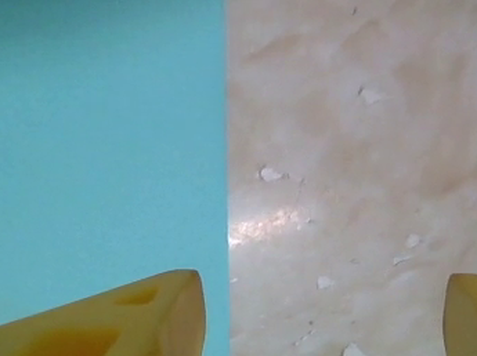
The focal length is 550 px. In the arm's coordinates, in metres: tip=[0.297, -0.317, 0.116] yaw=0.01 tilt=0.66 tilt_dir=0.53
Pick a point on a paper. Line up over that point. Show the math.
Paper: pixel (53, 111)
Spot straight below the gripper: (150, 167)
Error right in the image: about -0.028 m
Error up in the image: about 0.020 m
Image right, in the arm's axes = (cos(yaw), sin(yaw)) = (cos(0.01), sin(0.01)) = (1.000, 0.010)
Image up, in the arm's axes = (-sin(yaw), cos(yaw)) = (-0.010, 1.000)
Move = error right * image right + error up * image up = -0.028 * (1.000, 0.010) + 0.020 * (-0.010, 1.000) = (-0.028, 0.020) m
Target = tip + move = (0.297, -0.317) + (-0.028, 0.020) = (0.269, -0.297) m
Length of the move = sqrt((-0.028)^2 + 0.020^2) = 0.034 m
Lined up before moving (within 0.02 m)? 0.034 >= 0.02, so no
